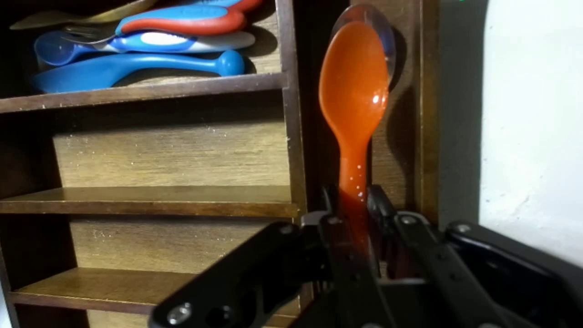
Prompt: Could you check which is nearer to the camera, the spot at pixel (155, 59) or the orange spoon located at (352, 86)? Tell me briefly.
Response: The orange spoon located at (352, 86) is nearer the lens.

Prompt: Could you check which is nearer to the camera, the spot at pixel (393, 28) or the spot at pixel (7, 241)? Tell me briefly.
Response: The spot at pixel (393, 28) is nearer the lens.

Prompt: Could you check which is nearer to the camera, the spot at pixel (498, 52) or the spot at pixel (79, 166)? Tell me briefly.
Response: The spot at pixel (498, 52) is nearer the lens.

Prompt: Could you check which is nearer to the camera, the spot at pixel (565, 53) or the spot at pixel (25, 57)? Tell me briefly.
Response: The spot at pixel (565, 53) is nearer the lens.

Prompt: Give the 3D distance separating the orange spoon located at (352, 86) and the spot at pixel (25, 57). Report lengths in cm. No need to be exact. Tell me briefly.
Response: Just about 26 cm.

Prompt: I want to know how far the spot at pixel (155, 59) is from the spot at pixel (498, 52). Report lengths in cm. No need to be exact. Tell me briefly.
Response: Around 21 cm, point to point.

